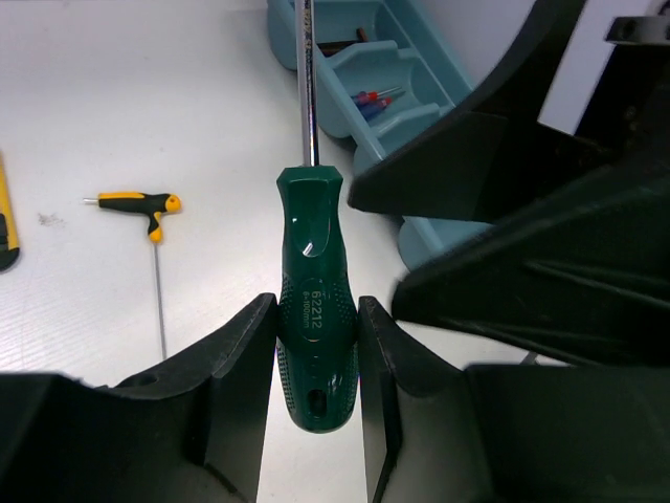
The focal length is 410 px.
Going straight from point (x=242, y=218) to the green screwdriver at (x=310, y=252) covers 14.2 inches.
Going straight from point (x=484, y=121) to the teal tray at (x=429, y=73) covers 23.3 inches.
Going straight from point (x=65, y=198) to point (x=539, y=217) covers 16.8 inches.
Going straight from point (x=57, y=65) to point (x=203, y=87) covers 6.2 inches.
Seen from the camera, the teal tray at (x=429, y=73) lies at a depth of 27.2 inches.
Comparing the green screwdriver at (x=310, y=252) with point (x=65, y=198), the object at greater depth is point (x=65, y=198).
